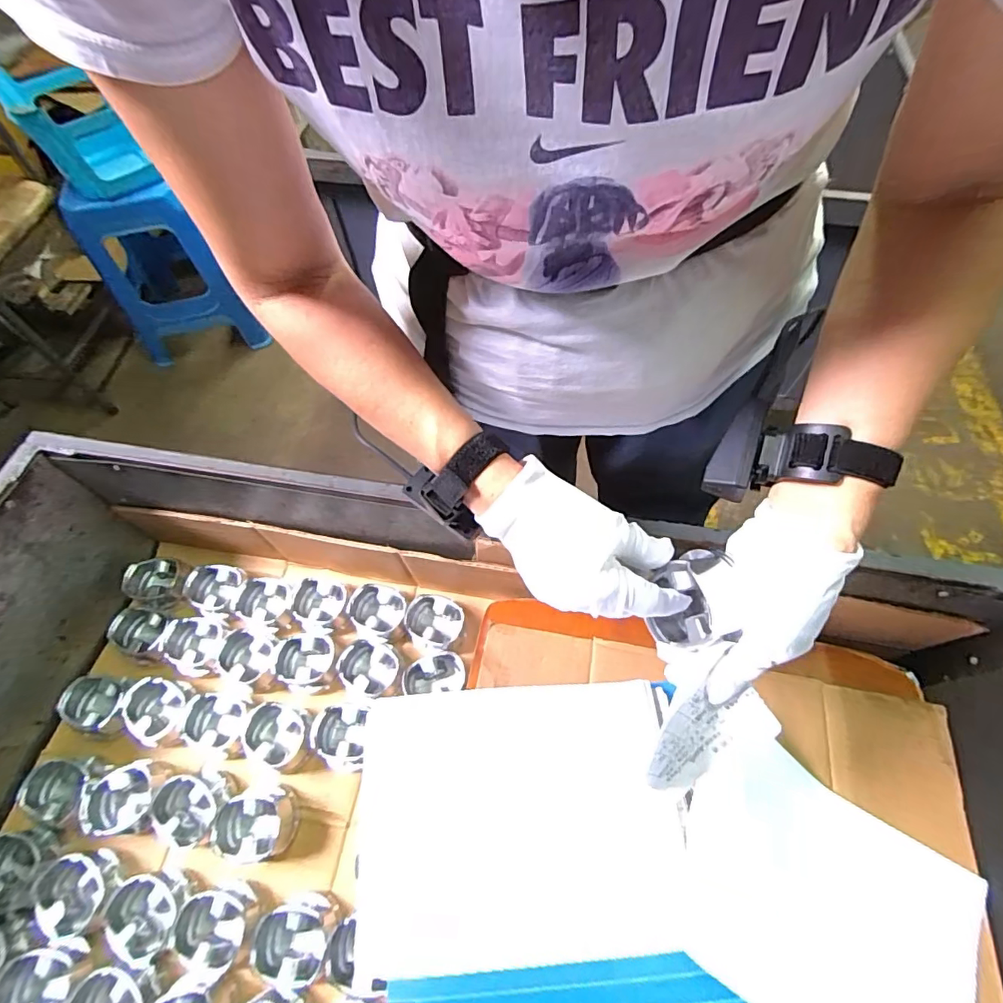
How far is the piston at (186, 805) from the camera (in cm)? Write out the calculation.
Edges: (151, 804), (222, 804)
True size: about 8.2 cm
Apparent size = 222 - 151 = 71 px
Focal length: about 510 px
Distance from the camera = focal length * true size / apparent size = 510 * 8.2 / 71 = 58.9 cm
